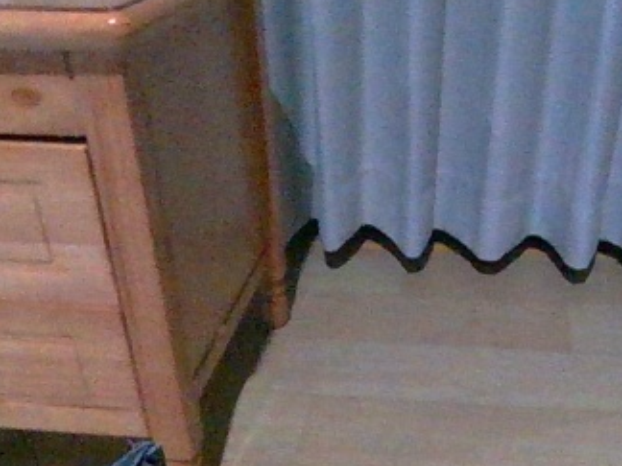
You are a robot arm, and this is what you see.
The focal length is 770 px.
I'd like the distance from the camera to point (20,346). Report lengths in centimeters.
68.9 cm
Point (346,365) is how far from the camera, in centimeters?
101.4 cm
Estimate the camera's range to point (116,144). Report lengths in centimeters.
58.6 cm
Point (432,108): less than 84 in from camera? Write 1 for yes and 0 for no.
1
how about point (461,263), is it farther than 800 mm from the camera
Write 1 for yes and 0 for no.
1
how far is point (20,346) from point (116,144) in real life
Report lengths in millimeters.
221 mm
